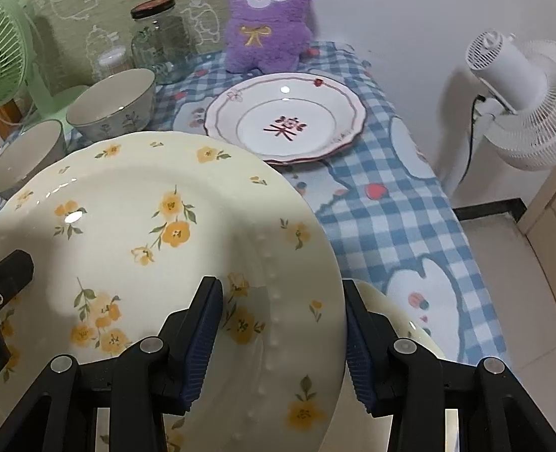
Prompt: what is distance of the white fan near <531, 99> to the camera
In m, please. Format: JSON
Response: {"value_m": 0.390}

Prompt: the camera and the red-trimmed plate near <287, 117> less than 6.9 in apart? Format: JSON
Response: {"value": false}

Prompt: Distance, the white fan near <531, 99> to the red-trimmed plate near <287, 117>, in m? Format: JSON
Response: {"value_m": 0.466}

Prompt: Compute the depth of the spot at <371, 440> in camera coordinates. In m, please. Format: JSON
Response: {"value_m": 0.150}

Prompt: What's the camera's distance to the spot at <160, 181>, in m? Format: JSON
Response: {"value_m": 0.144}

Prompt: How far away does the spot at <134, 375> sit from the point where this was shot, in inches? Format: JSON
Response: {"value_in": 2.5}

